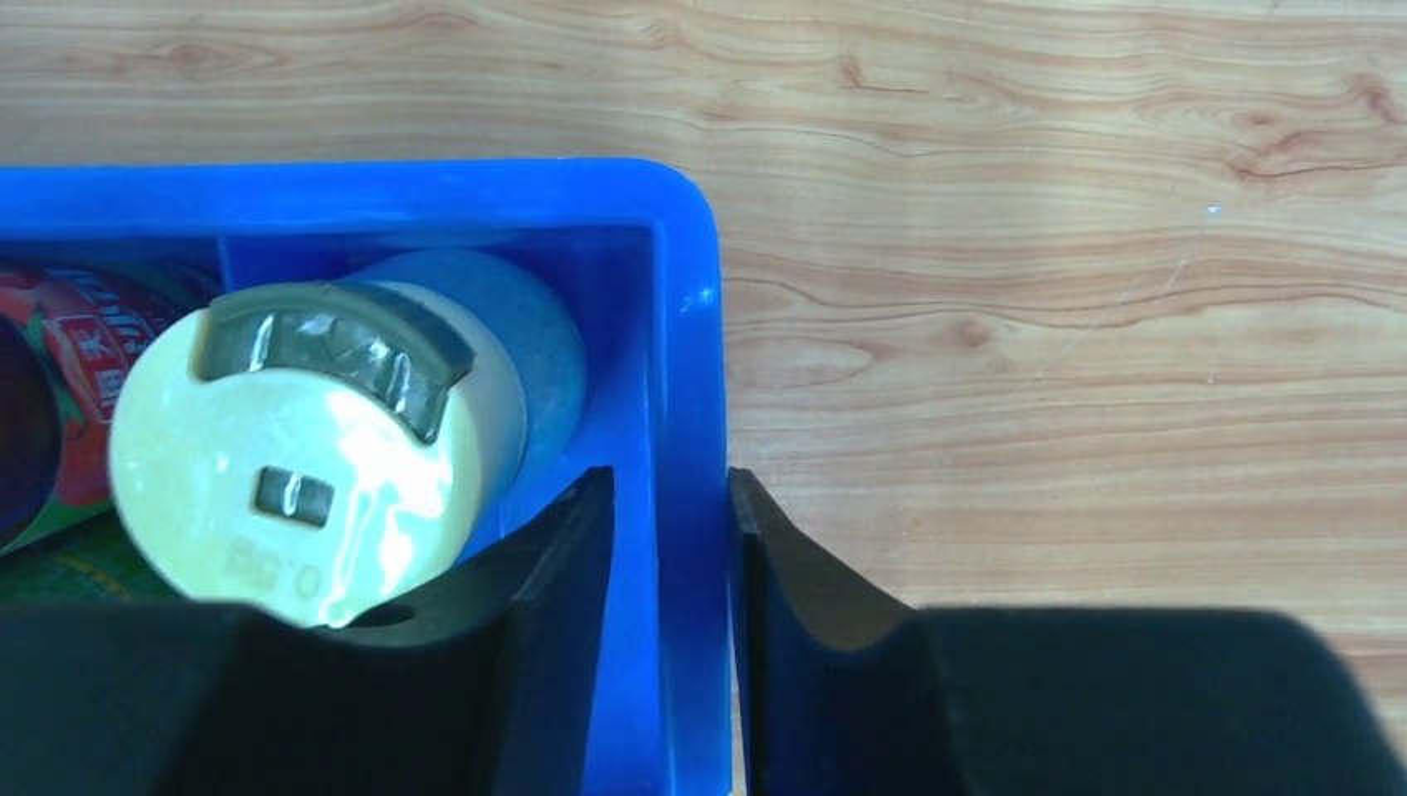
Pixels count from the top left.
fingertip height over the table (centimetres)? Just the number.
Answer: 6.2
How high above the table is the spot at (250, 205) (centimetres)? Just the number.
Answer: 8.7
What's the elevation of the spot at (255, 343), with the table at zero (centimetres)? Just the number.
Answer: 11.3
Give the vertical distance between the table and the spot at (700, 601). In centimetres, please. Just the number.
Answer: 8.6
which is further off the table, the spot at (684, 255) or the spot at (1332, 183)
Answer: spot at (684, 255)
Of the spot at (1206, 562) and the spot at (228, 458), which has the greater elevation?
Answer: spot at (228, 458)
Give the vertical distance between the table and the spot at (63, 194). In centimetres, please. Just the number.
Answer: 8.6
